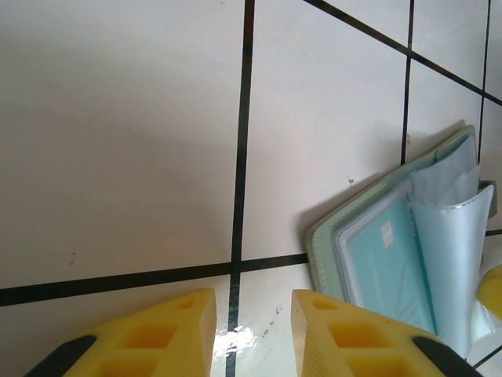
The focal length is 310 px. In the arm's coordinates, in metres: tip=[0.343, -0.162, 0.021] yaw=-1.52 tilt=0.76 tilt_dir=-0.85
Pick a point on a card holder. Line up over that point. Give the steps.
Card holder: at (408, 251)
Where the gripper would land: (231, 292)
Offset right in the image ~ 0.095 m
Offset up in the image ~ 0.003 m
Image right, in the arm's axes = (cos(yaw), sin(yaw)) = (cos(-1.52), sin(-1.52)) = (0.051, -0.999)
Image up, in the arm's axes = (-sin(yaw), cos(yaw)) = (0.999, 0.051)
Move = offset right * image right + offset up * image up = 0.095 * (0.051, -0.999) + 0.003 * (0.999, 0.051) = (0.008, -0.095) m
Goal = tip + move = (0.343, -0.162) + (0.008, -0.095) = (0.351, -0.257) m
Distance to move = sqrt(0.008**2 + (-0.095)**2) = 0.095 m
Already lined up (within 0.02 m)? 0.095 >= 0.02, so no
